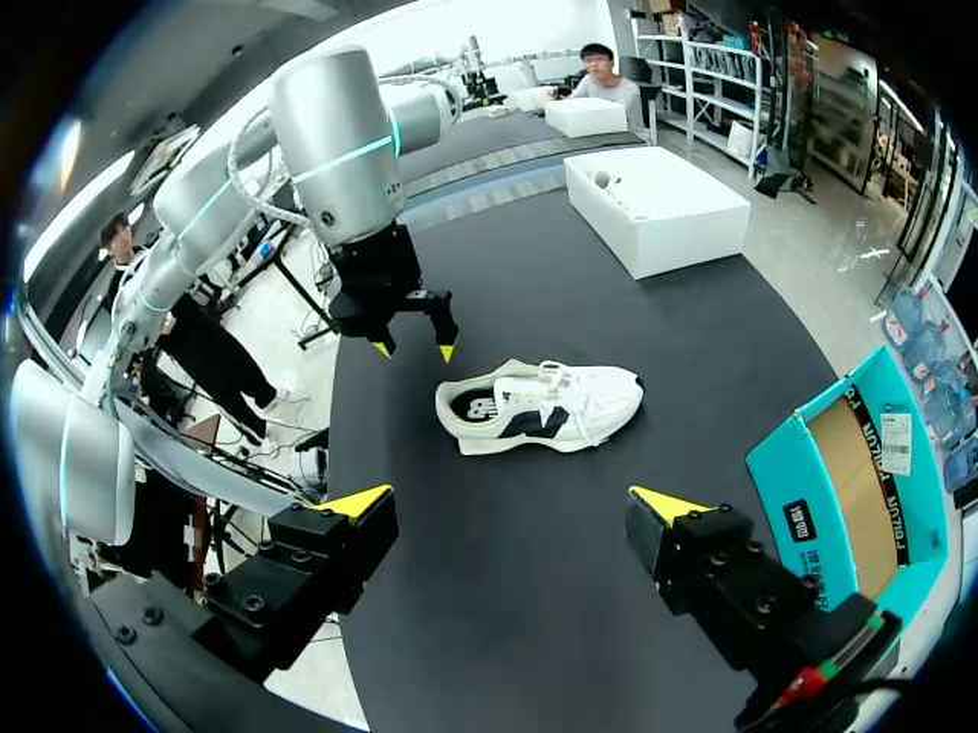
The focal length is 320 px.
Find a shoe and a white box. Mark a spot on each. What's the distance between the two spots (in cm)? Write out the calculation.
Shoe: at (535, 403), depth ≈ 40.5 cm
White box: at (657, 206), depth ≈ 65.3 cm
Offset across the image ≈ 55.9 cm
Depth offset = 65.3 - 40.5 = 24.8 cm
Straight-line distance = sqrt(offset across the image^2 + depth offset^2) = sqrt(55.9^2 + 24.8^2) = 61.2 cm
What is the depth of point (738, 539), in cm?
6.2
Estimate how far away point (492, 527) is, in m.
0.413
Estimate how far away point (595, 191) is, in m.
0.593
